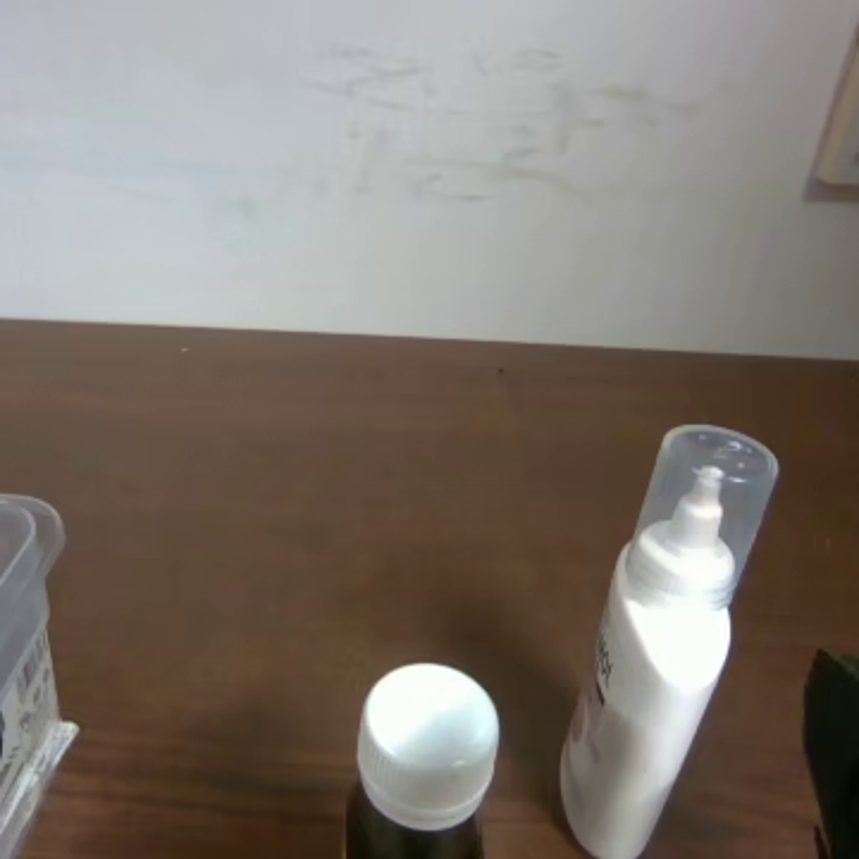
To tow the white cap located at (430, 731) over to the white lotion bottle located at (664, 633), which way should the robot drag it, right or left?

right

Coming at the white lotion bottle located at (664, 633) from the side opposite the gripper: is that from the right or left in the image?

right

